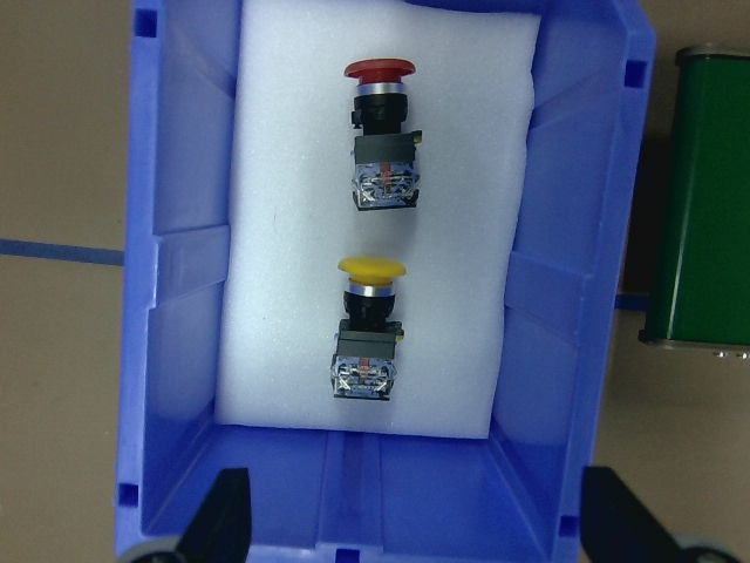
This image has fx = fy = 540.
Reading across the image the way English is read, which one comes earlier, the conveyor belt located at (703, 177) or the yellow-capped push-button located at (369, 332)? the yellow-capped push-button
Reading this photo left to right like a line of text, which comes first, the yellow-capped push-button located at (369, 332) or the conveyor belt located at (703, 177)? the yellow-capped push-button
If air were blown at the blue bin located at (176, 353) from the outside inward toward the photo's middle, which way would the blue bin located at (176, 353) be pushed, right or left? right
